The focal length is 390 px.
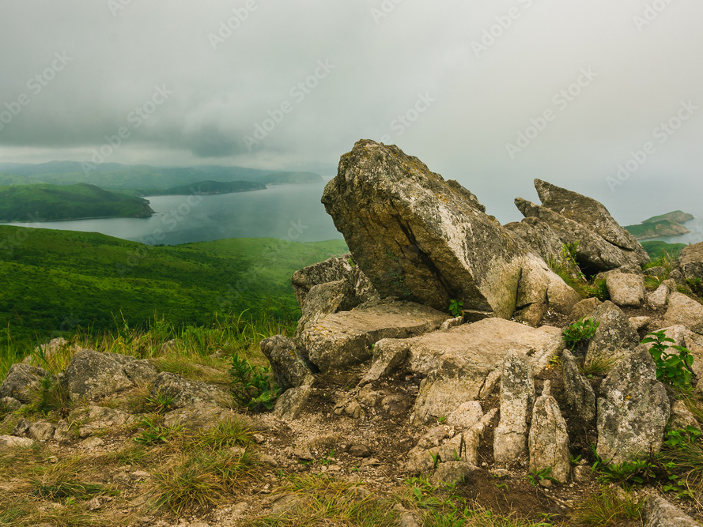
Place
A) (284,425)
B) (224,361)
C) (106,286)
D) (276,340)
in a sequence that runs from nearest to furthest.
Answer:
(284,425)
(276,340)
(224,361)
(106,286)

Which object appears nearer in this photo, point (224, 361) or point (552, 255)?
point (224, 361)

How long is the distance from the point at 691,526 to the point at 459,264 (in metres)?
4.98

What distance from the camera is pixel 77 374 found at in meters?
6.60

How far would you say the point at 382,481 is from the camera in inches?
171

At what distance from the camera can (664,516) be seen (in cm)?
319

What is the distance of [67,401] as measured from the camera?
6.31 m

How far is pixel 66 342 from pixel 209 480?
743 centimetres

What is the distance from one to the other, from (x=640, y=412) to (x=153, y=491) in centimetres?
536

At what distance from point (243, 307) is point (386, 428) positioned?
10226mm

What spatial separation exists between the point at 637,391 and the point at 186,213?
62.8m

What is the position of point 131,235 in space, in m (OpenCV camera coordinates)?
(-26.69, -3.35, 45.72)

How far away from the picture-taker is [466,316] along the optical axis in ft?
26.5

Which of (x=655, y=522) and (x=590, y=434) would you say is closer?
(x=655, y=522)

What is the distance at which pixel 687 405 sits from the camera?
456cm

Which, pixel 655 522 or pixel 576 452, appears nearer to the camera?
pixel 655 522

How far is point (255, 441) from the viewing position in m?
5.07

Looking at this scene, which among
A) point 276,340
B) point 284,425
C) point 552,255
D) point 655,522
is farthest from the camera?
point 552,255

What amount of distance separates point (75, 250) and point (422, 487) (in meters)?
31.1

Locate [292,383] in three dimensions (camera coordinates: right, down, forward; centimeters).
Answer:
(-102, 205, 654)

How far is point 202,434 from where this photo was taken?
201 inches

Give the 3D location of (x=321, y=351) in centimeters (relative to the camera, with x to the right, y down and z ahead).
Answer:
(-53, 155, 676)

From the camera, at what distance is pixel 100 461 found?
4.75 m
